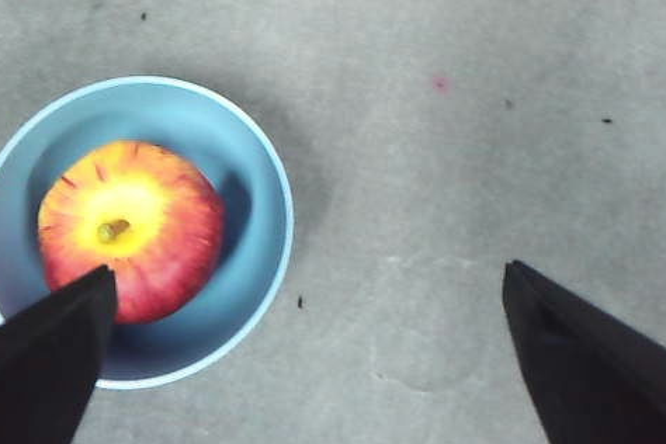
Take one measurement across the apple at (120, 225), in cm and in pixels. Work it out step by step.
Physical size ≈ 6.9 cm
Opposite edges: (49, 190), (213, 270)
Size in pixels = √((213 - 49)² + (270 - 190)²) = 182 px
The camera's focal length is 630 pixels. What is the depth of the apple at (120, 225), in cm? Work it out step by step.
Depth = focal length × physical size / size in pixels = 630 × 6.9 / 182 = 23.9 cm
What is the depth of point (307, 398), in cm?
28.7
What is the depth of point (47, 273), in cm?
23.6
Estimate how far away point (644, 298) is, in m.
0.314
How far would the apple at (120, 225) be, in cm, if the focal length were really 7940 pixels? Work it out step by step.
Depth = focal length × physical size / size in pixels = 7940 × 6.9 / 182 = 301.0 cm
